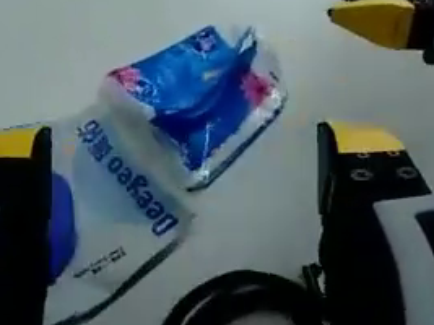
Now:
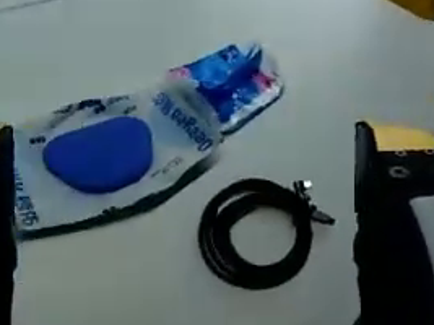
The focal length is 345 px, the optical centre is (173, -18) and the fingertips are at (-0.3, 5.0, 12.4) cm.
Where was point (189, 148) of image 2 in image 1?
[137, 228]
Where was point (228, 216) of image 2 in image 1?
out of view
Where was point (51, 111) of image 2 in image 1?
out of view
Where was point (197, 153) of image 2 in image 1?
[151, 239]
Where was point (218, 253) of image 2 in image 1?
out of view
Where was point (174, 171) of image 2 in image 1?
[113, 272]
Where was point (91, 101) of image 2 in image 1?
out of view
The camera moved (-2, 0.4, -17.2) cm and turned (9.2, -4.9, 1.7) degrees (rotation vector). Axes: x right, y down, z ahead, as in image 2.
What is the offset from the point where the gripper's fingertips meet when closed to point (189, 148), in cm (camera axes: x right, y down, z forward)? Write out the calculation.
Match in image 1: (137, 228)
Lens distortion: too large to triangulate
Depth ≈ 30.8 cm
Right of the camera ≈ 1.5 cm
Down from the camera ≈ 16.1 cm
From the fingertips = (right, down, depth) − fingertips = (1.5, 16.1, 30.8) − (-0.3, 5.0, 12.4) = (1.8, 11.1, 18.4) cm
Would the fingertips close on that exact spot? no
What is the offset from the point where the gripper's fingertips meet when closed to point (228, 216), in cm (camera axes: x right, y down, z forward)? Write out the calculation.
Match in image 1: out of view, so can't triangulate
Depth ≈ 25.3 cm
Right of the camera ≈ 4.9 cm
Down from the camera ≈ 20.9 cm
From the fingertips = (right, down, depth) − fingertips = (4.9, 20.9, 25.3) − (-0.3, 5.0, 12.4) = (5.2, 15.9, 12.9) cm
Would the fingertips close on that exact spot? no
